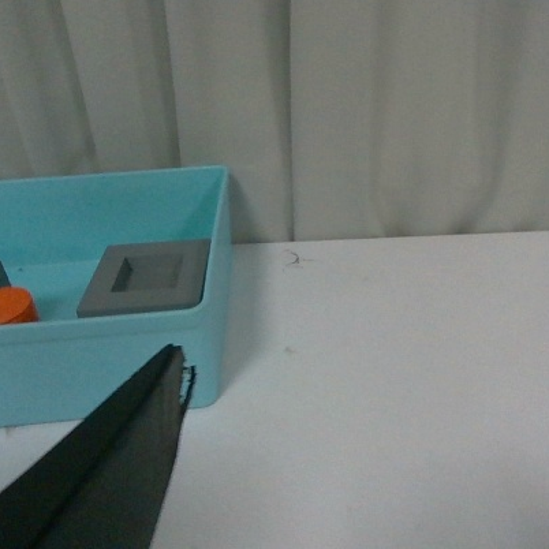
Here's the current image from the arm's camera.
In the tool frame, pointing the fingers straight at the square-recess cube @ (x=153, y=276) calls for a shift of 0.151 m to the left and 0.189 m down.
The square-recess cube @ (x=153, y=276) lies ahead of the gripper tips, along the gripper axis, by 0.291 m.
